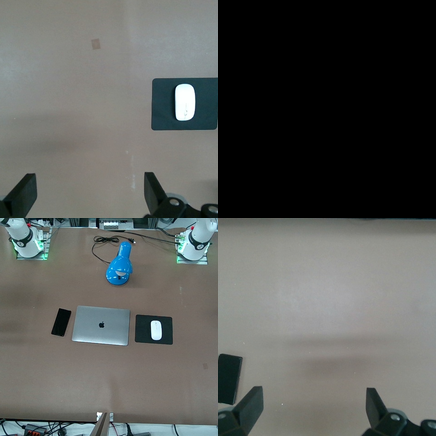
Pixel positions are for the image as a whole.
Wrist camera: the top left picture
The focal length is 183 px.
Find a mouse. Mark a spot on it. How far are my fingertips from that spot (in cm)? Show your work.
Where the fingertips would meet: pixel (91, 176), depth ≈ 16.4 cm
Mouse: pixel (184, 102), depth ≈ 54.2 cm
Forward = object depth - fingertip depth = 54.2 - 16.4 = 37.8 cm
Right of the fingertips ≈ 25.5 cm
Down from the fingertips ≈ -7.5 cm
Straight-line distance = sqrt(forward^2 + right^2 + down^2) = sqrt(37.8^2 + 25.5^2 + (-7.5)^2) = 46.2 cm
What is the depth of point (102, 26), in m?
0.53
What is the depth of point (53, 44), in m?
0.55
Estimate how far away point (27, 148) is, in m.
0.60
